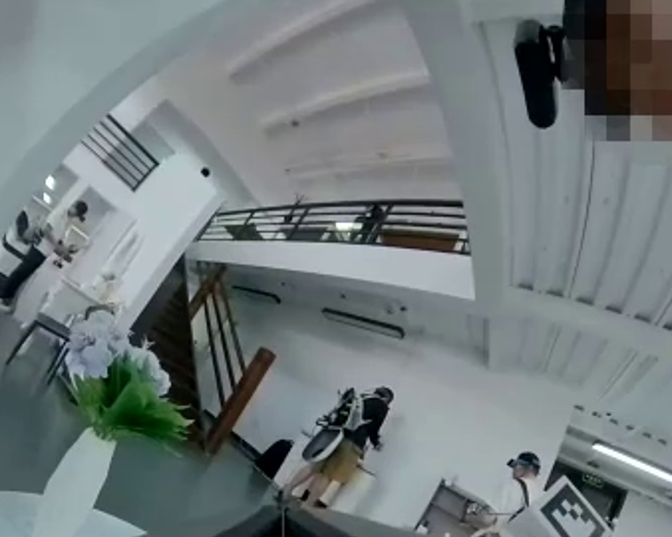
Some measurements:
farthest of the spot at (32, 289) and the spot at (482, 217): the spot at (32, 289)
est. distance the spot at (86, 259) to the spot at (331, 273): 299 centimetres
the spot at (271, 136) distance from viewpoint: 630 centimetres
